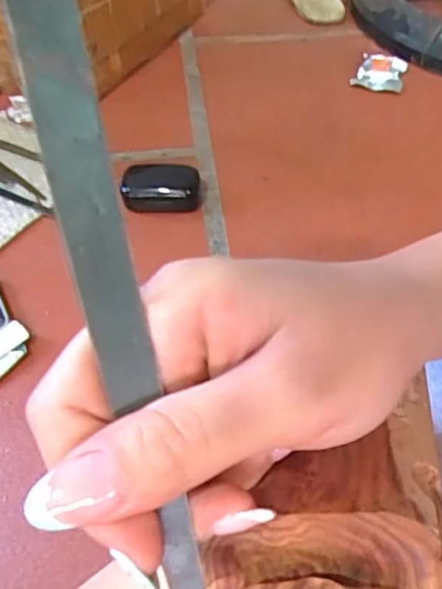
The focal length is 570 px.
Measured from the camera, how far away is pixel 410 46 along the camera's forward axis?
800 millimetres

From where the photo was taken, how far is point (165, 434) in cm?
12.9

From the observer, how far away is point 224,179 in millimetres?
655

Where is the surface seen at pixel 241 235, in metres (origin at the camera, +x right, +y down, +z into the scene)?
(0.027, -0.057, 0.583)

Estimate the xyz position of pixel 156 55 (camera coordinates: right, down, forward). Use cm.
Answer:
(-7.5, -31.9, 84.2)

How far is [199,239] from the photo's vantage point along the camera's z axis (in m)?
0.605

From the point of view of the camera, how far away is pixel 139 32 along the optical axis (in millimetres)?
790

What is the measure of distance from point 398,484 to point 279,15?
90.5 centimetres

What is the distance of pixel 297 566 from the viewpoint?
163mm

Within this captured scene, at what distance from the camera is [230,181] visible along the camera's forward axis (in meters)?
0.651

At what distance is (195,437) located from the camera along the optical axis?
0.129 metres

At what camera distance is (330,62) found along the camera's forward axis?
824 millimetres

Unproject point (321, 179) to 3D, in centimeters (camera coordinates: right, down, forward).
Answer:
(11.9, -12.6, 64.2)
